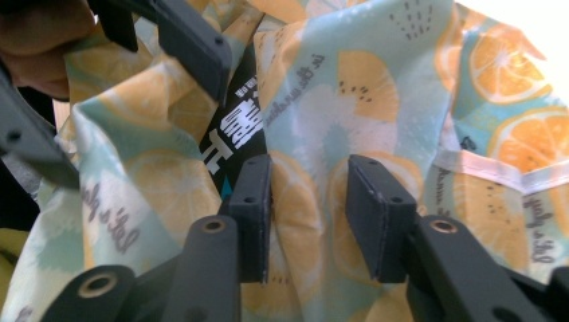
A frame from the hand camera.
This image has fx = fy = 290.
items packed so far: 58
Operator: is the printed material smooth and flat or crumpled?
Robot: it's crumpled, with lots of folds and creases.
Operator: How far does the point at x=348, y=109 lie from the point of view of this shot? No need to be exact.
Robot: I'd estimate 5 in.
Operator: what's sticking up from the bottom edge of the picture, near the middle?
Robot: those are the dark fingers of a gripper, with round screw-like fittings on them.
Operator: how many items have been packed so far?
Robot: 58 items
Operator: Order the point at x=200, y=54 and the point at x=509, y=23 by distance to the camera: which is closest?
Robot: The point at x=200, y=54, by the look of it.
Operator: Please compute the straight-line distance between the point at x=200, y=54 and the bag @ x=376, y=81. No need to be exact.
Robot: Around 3 in, point to point.
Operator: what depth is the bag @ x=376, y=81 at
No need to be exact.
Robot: Its depth is about 5 in.
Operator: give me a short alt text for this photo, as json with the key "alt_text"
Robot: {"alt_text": "dark gripper fingers in front of crinkled light blue material printed with orange slices"}
